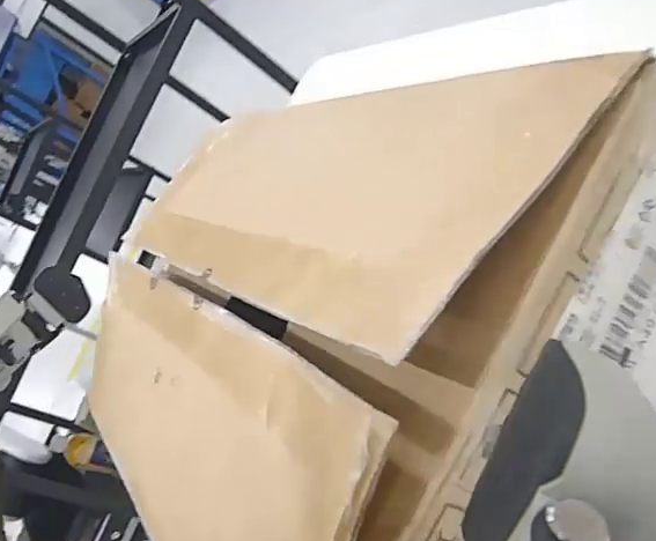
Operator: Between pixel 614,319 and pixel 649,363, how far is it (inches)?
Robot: 1.2
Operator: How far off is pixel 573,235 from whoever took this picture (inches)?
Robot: 6.9
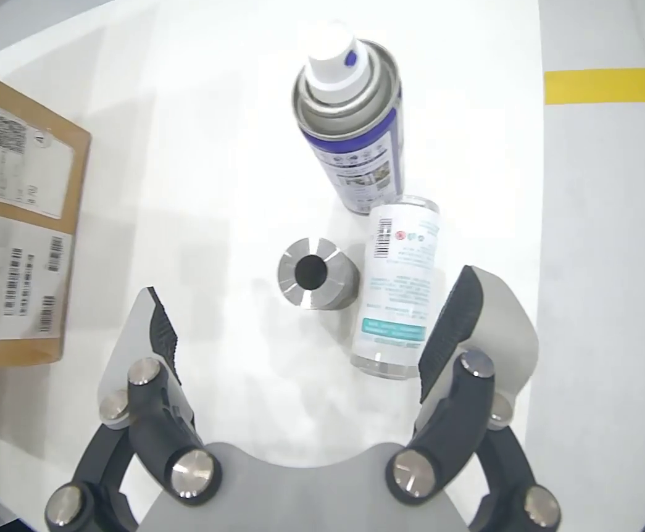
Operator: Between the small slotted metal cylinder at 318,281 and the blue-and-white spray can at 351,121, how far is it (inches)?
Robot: 3.3
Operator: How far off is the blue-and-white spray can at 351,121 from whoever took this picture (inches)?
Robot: 4.5
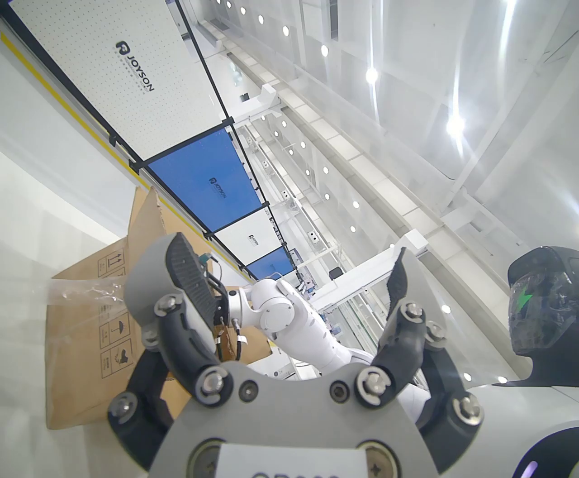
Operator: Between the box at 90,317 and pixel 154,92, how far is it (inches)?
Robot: 92.6
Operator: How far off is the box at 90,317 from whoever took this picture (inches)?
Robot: 11.6
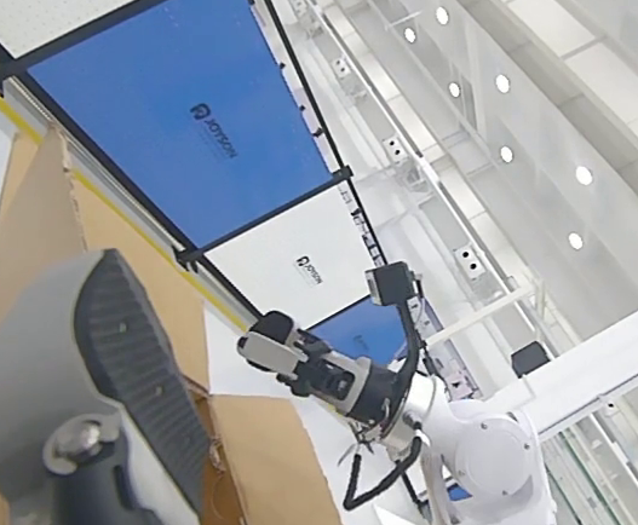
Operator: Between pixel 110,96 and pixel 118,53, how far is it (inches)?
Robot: 8.4
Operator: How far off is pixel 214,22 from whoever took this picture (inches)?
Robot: 105.8
